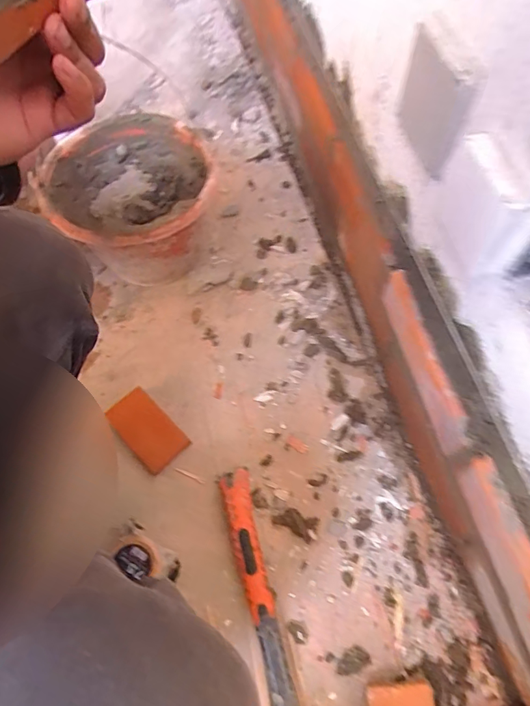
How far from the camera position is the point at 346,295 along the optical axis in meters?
0.673

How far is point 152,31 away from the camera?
3.760ft

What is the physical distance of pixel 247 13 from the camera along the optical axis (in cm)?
101.9

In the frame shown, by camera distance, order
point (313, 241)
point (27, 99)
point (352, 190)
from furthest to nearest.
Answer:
1. point (313, 241)
2. point (352, 190)
3. point (27, 99)

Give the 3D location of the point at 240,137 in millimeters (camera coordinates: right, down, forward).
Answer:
(-47, -419, 841)

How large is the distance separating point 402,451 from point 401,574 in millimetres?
144

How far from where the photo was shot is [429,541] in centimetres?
50.7

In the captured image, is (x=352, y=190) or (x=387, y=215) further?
(x=352, y=190)

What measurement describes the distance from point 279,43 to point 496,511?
34.07 inches

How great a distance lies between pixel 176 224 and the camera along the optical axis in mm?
546

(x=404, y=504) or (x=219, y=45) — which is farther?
(x=219, y=45)

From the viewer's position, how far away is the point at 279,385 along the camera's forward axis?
0.604m

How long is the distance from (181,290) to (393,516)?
44.4 centimetres

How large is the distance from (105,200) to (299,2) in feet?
1.612

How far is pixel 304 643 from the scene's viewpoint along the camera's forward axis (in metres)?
0.465

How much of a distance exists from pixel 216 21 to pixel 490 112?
3.076 feet

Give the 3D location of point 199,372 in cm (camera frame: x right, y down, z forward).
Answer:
(-9.4, 2.8, 61.9)

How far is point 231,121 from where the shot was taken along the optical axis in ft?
2.822

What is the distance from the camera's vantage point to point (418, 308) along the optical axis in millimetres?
502

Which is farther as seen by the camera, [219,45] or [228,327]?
[219,45]

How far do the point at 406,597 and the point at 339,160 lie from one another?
1.927ft

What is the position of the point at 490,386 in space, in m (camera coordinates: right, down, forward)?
(0.226, 0.034, 0.431)

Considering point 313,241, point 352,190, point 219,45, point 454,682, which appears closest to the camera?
point 454,682
